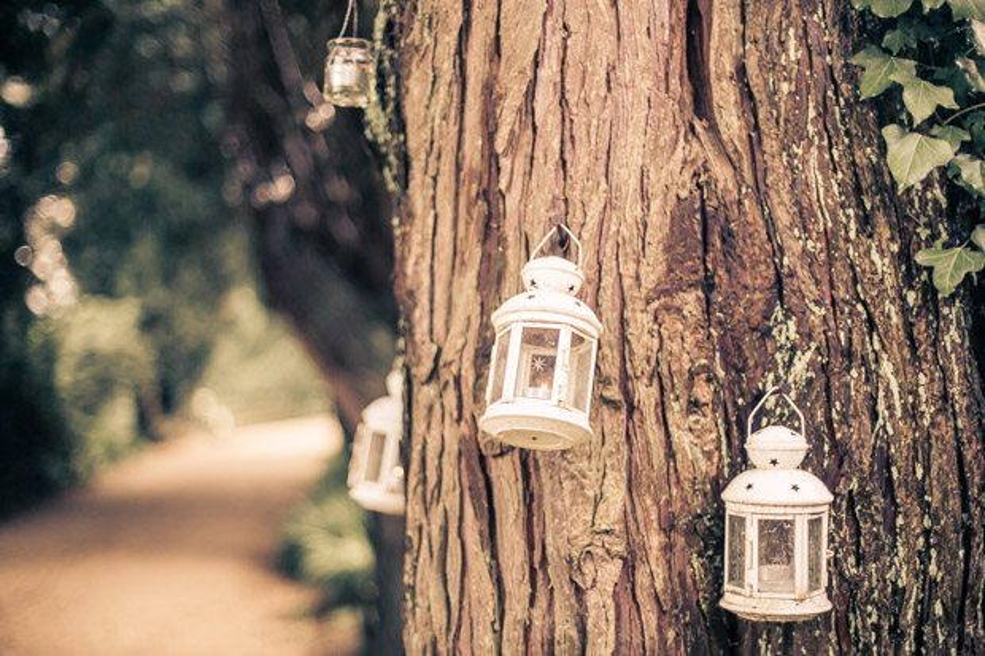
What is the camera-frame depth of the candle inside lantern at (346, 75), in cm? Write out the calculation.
Edges: (325, 74), (368, 79)
Real size parallel to the image plane ≈ 12.8 cm
Size in pixels = √((368 − 325)² + (79 − 74)²) = 43 px
Focal length ≈ 800 px
Depth = focal length × real size / size in pixels = 800 × 12.8 / 43 = 238.1 cm
